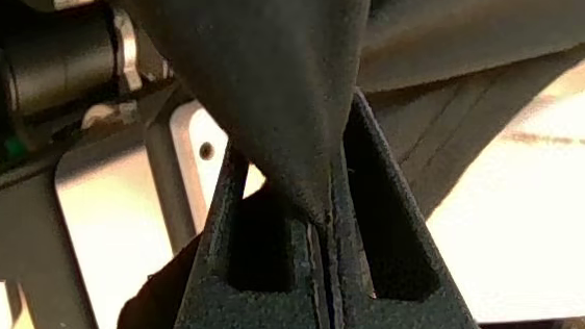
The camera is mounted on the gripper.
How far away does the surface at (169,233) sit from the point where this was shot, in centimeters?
It's 35.2cm away.
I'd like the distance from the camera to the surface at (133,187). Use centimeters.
The surface at (133,187) sits about 33.1cm away.
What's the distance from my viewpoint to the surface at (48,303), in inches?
12.6in or so.
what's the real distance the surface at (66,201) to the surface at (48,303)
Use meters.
0.051m
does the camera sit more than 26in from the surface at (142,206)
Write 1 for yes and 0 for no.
0
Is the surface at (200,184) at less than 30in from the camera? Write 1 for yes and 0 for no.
1
